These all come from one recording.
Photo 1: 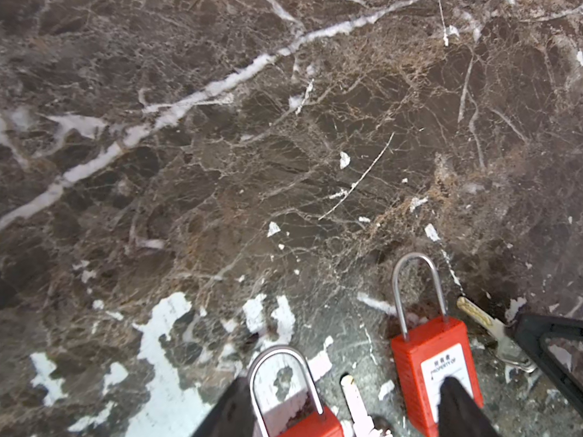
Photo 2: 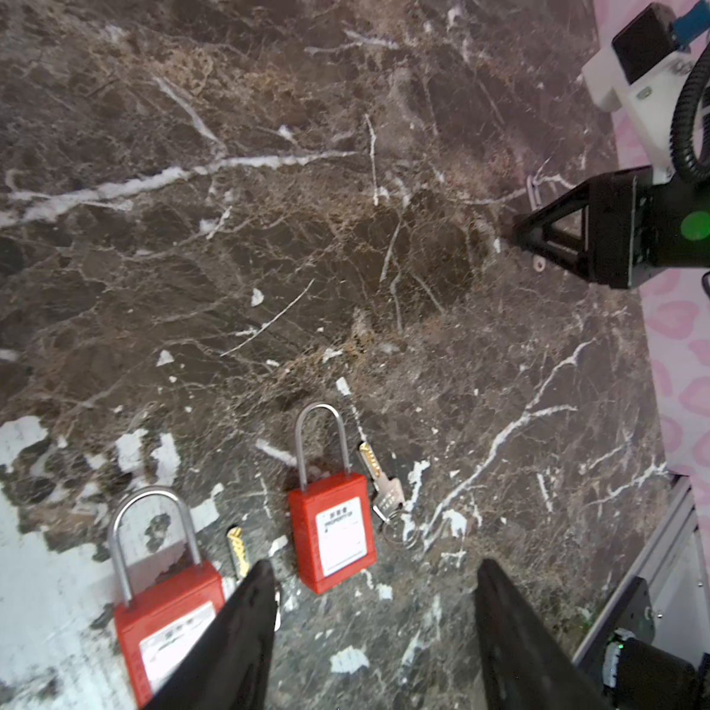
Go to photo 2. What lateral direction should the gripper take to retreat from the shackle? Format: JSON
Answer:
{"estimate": "right"}
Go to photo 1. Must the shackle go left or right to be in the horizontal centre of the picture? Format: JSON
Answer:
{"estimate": "left"}
